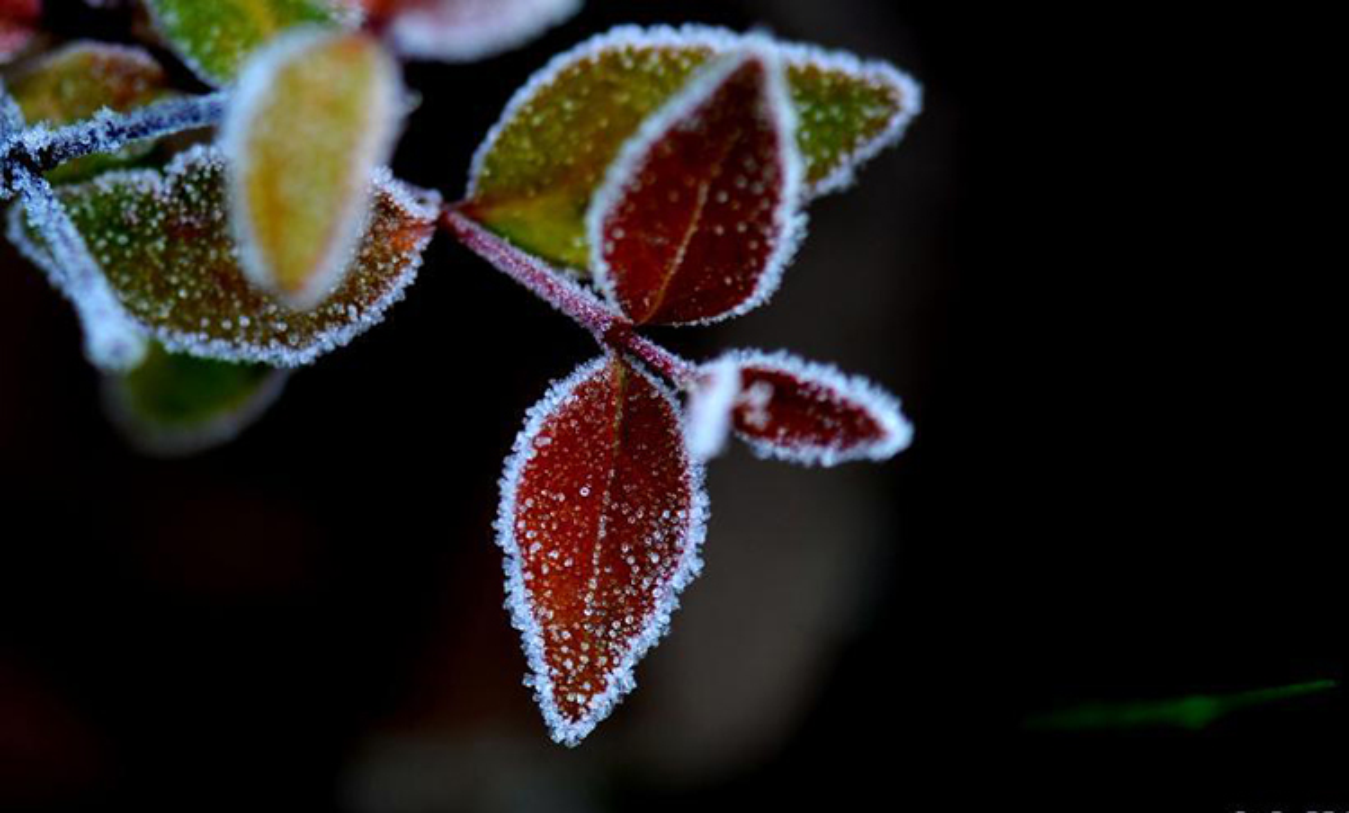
<question>What would a ruler say the red leaf @ 598,536 is, lengthwise? Tell me briefly.</question>
<answer>Best guess, 2.4cm.</answer>
<question>open gripper how much for the red leaf @ 598,536? Tell me briefly.</question>
<answer>Best guess: 1.2cm.</answer>
<question>For a two-finger grasp, how wide is the orange-tinted leaf @ 207,274? Answer in a sentence.</question>
<answer>I'd say 1.3cm.</answer>
